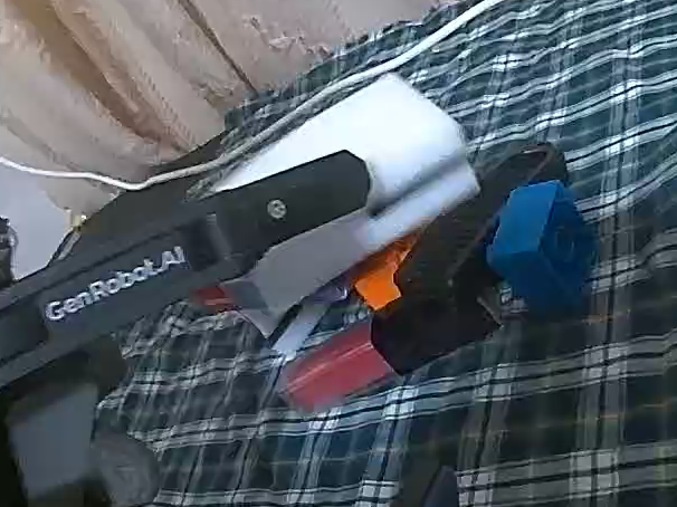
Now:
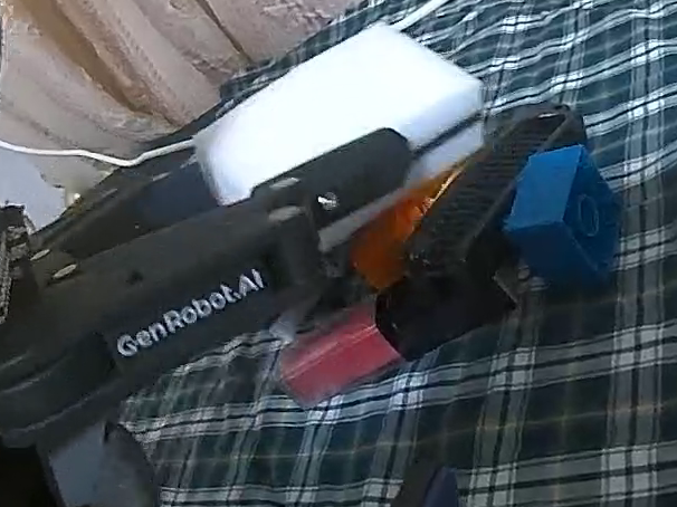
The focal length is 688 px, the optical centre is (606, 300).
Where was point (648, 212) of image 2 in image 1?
[619, 241]
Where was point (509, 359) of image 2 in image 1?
[492, 373]
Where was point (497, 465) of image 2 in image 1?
[478, 467]
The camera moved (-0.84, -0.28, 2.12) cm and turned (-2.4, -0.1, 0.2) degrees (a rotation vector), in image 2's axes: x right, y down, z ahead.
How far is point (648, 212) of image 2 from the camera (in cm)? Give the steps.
Match in image 1: (619, 241)
Lens distortion: small
With the camera's turn undone = (619, 241) rotated by (2.4, 0.1, -0.2) degrees = (620, 212)
Parallax in x = 620 − 648 = -28 px
Pixels from centre = 620 − 606 = 14 px
Depth = (focal length × move right − pixels from centre × move ahead) / parallax = (688 × (-0.84) − 14 × 2.12) / (-28) = (-577.92 − 29.68) / (-28) = -607.6 / (-28) = 21.7 cm
